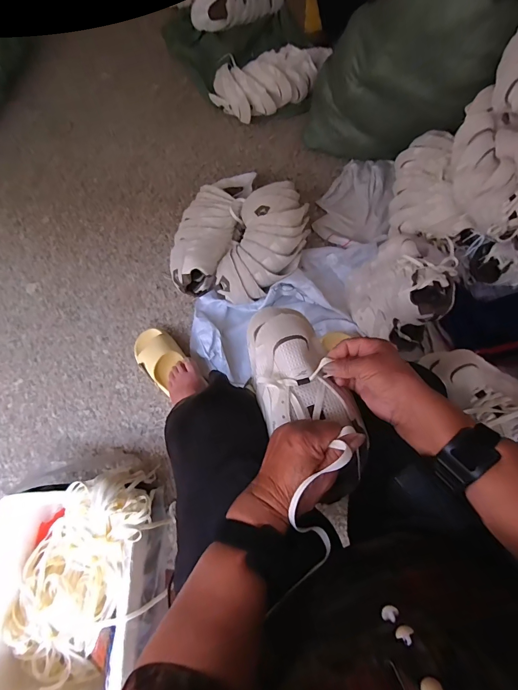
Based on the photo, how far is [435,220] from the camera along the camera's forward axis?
2.844ft

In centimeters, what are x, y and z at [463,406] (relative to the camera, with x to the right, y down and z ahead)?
(36.7, 11.0, 64.1)

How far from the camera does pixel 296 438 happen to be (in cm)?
33.9

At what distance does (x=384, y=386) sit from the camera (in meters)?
0.368

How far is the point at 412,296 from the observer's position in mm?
737

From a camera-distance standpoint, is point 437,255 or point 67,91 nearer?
point 437,255

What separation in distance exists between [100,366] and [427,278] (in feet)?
2.610

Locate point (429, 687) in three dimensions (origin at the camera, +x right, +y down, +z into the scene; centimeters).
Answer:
(8.8, 17.6, 18.4)

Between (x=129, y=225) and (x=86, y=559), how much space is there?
2.924 ft

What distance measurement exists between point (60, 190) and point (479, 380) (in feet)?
4.232

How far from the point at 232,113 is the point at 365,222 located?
0.625 metres

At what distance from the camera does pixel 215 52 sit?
143.0 centimetres

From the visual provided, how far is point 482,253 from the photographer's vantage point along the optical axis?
0.874 metres

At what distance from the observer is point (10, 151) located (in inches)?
48.22

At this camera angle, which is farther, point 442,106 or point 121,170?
point 121,170

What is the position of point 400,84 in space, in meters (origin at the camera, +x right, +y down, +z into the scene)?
(0.339, -0.623, 0.854)

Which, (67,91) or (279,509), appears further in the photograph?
(67,91)

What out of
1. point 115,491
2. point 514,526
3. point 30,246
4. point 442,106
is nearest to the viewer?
point 514,526

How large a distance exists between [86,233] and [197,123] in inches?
23.01

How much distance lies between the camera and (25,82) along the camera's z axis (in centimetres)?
134.9

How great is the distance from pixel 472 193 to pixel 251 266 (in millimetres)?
507

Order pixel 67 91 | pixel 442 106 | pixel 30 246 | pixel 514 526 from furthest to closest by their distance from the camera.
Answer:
1. pixel 67 91
2. pixel 30 246
3. pixel 442 106
4. pixel 514 526

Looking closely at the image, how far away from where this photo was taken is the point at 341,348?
1.365 feet
